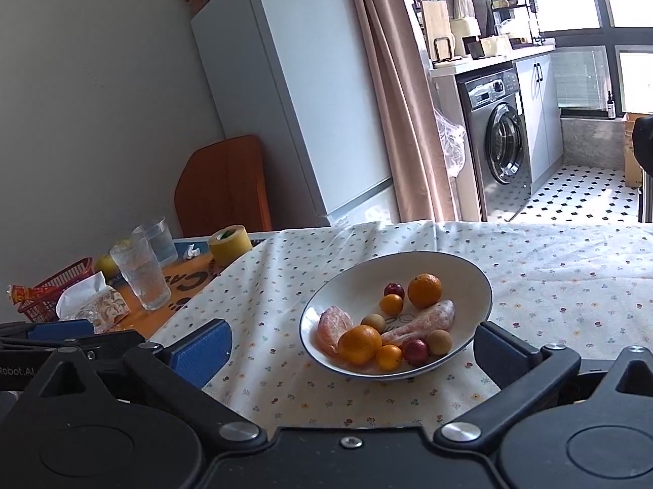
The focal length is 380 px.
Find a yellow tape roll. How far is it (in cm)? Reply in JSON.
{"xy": [229, 244], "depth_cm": 67.9}
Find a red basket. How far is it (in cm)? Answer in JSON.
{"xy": [50, 290], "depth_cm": 61.5}
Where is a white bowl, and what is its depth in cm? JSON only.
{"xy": [354, 282], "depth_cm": 46.7}
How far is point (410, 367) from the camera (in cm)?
34.0
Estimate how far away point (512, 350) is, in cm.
10.1
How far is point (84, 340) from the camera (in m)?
0.165
